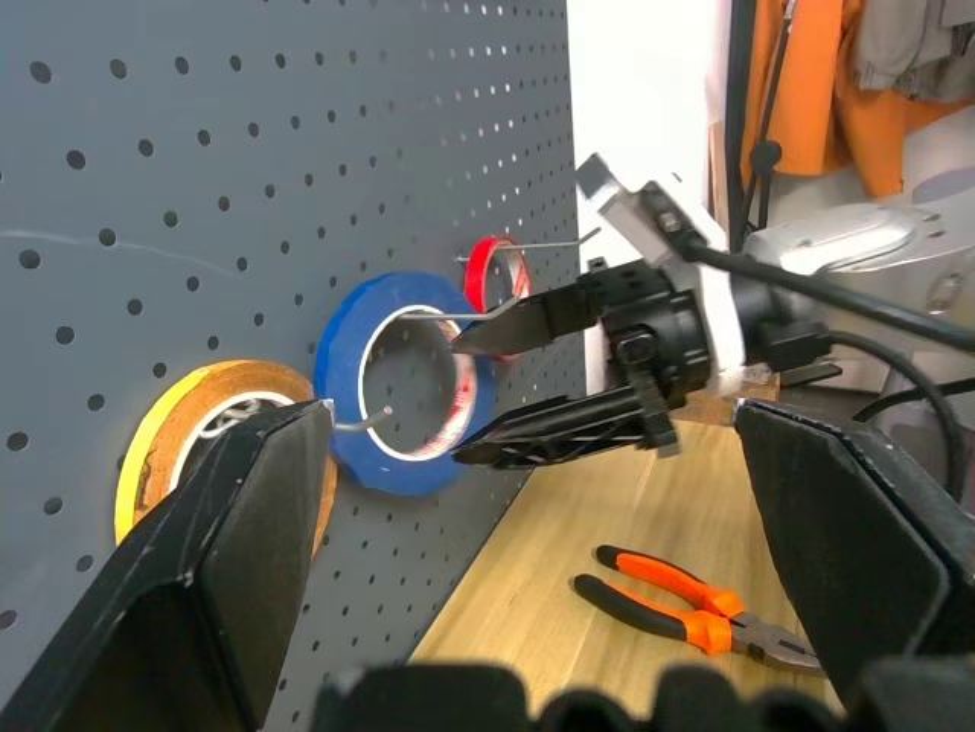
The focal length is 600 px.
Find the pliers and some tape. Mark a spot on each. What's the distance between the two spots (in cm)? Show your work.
Pliers: pixel (719, 626), depth ~ 35.9 cm
Tape: pixel (398, 288), depth ~ 29.8 cm
Offset in the image plane ~ 26.7 cm
Depth offset = 35.9 - 29.8 = 6.1 cm
Total distance = sqrt(offset in the image plane**2 + depth offset**2) = sqrt(26.7**2 + 6.1**2) = 27.4 cm
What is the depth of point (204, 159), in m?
0.229
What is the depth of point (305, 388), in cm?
26.4
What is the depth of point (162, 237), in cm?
21.7
